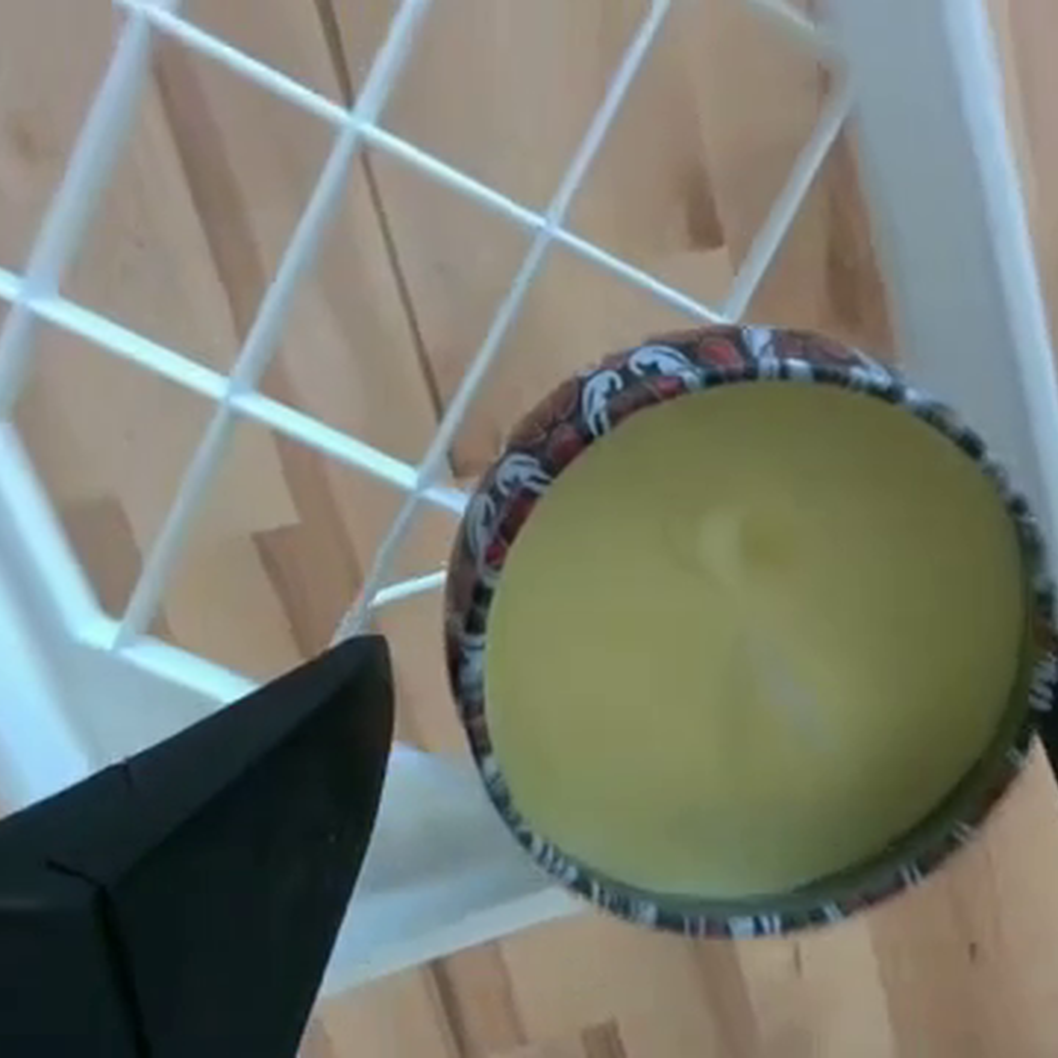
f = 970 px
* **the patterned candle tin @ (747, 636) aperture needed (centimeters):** 6.1
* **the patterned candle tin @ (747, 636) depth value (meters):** 0.104
